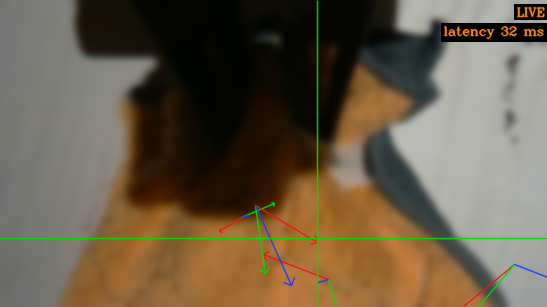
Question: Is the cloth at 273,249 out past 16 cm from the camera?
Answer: no

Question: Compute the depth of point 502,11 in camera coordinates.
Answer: roughly 13.9 cm

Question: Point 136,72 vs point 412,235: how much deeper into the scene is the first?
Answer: roughly 3.2 cm

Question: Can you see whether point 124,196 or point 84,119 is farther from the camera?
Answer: point 84,119

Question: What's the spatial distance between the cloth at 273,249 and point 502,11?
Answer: roughly 12.8 cm

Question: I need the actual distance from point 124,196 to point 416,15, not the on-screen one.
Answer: roughly 12.5 cm

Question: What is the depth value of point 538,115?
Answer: roughly 14.0 cm

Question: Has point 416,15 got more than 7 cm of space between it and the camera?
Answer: yes

